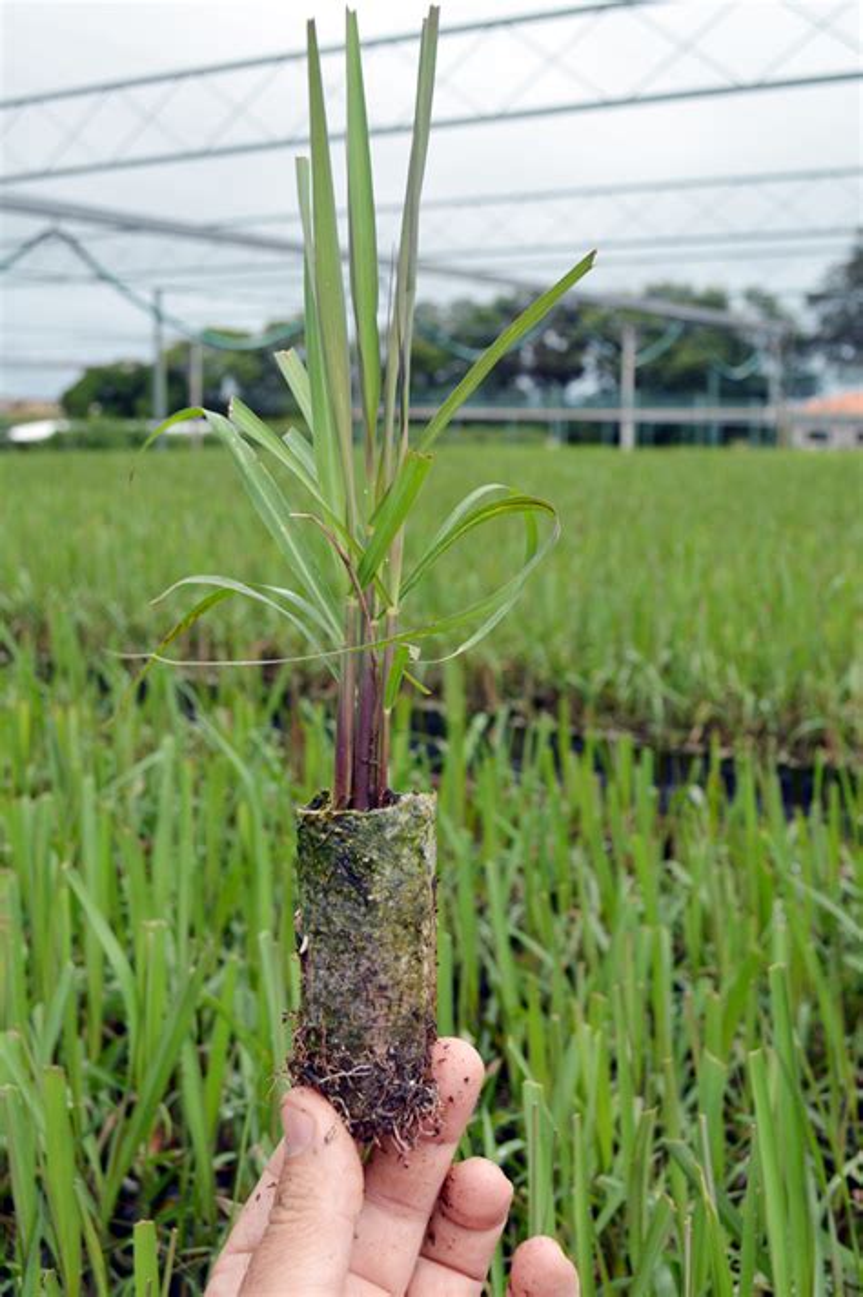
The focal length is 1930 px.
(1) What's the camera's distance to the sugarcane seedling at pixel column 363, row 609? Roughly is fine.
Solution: Close to 14in.
